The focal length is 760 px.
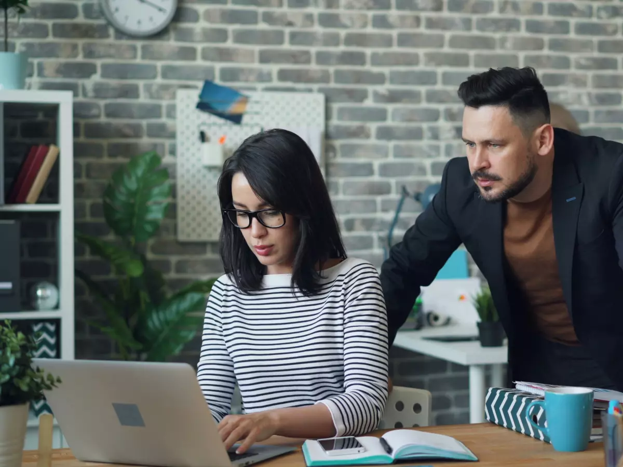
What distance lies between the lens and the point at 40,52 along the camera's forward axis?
123 inches

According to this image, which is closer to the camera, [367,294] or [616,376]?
[367,294]

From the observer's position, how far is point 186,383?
1063 mm

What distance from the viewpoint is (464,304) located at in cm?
340

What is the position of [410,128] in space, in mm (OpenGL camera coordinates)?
(459, 482, -3496)

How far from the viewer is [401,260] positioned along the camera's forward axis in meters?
2.13

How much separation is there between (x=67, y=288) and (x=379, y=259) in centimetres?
138

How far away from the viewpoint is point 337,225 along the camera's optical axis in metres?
1.72

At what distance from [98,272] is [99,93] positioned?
0.75 meters

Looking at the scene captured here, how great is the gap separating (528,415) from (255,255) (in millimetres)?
674

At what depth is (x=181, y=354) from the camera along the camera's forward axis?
10.8 feet

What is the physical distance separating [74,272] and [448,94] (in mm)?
1843

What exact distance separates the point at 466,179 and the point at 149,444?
121 cm

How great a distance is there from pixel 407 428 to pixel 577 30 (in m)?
2.85

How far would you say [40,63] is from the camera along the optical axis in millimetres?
3135

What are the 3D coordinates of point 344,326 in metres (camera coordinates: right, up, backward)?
(0.07, -0.20, -1.59)

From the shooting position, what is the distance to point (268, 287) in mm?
1702

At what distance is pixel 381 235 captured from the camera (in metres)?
3.47

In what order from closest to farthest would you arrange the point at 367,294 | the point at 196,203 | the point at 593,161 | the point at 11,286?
the point at 367,294, the point at 593,161, the point at 11,286, the point at 196,203

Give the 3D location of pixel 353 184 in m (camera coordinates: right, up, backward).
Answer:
(0.19, 0.22, -3.44)

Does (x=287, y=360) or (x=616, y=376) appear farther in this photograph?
(x=616, y=376)

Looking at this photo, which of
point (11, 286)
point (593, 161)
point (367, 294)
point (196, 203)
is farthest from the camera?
point (196, 203)

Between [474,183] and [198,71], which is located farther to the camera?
[198,71]
